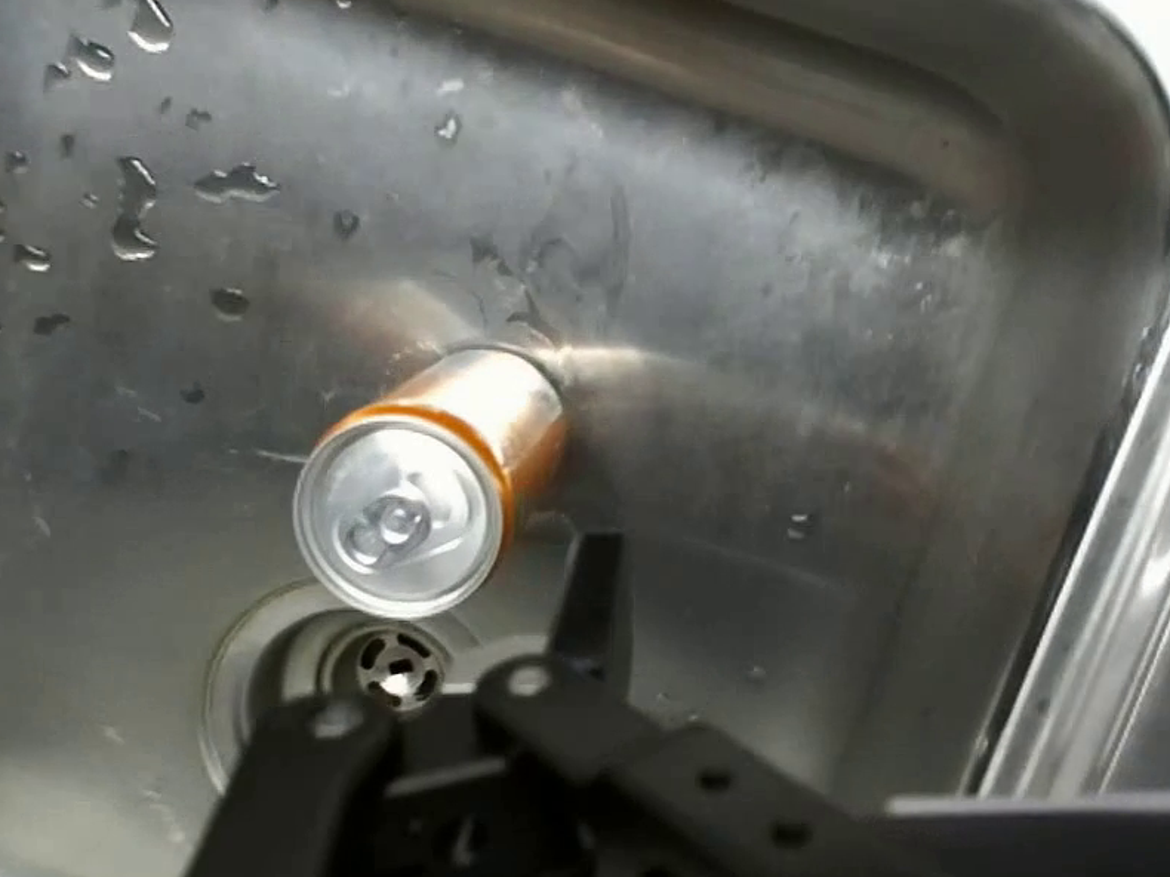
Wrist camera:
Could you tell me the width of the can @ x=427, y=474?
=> 5.0 centimetres
